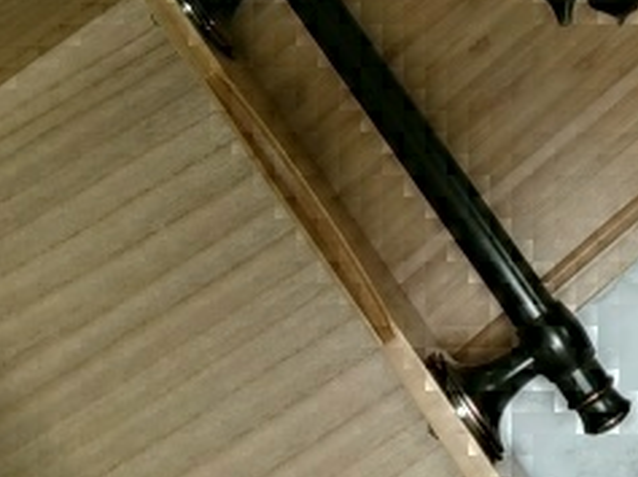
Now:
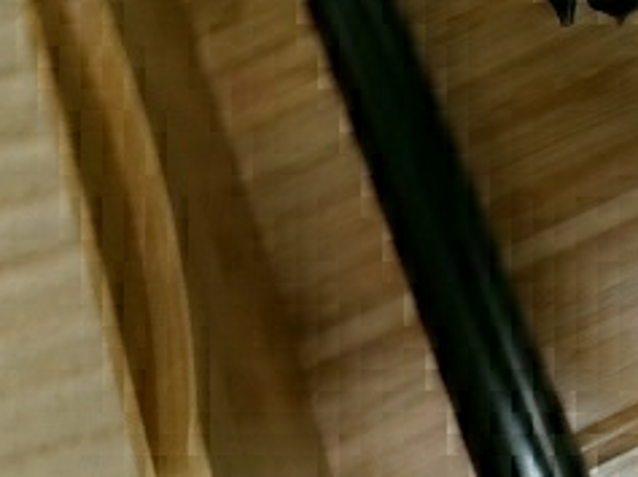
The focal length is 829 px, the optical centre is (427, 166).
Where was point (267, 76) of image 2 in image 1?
[330, 130]
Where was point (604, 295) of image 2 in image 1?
[544, 202]
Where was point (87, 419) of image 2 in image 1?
[297, 337]
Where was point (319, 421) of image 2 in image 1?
[415, 305]
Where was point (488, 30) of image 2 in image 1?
[446, 72]
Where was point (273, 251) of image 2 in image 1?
[364, 226]
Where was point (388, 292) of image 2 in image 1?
[432, 231]
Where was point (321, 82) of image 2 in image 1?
[361, 126]
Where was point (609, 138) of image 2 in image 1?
[527, 117]
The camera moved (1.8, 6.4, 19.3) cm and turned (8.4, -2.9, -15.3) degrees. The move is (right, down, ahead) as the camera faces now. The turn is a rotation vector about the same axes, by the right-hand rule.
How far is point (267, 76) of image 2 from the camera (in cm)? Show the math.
Match in image 1: (330, 130)
Lens distortion: small
Without the rotation = (330, 130) rotated by (-8.4, 2.9, 15.3) degrees = (368, 232)
Parallax in y = 232 - 76 = 156 px
Pixels from centre = 232 - 166 = 66 px
Depth = (focal length * move down - pixels from centre * move ahead) / parallax = (829 * 6.4 - 66 * 19.3) / 156 = (5305.6 - 1273.8) / 156 = 4031.8 / 156 = 25.8 cm
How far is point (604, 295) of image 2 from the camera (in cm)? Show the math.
Match in image 1: (544, 202)
Lens distortion: small
Without the rotation = (544, 202) rotated by (-8.4, 2.9, 15.3) degrees = (559, 361)
Parallax in y = 361 - 295 = 66 px
Pixels from centre = 361 - 166 = 195 px
Depth = (focal length * move down - pixels from centre * move ahead) / parallax = (829 * 6.4 - 195 * 19.3) / 66 = (5305.6 - 3763.5) / 66 = 1542.1 / 66 = 23.4 cm
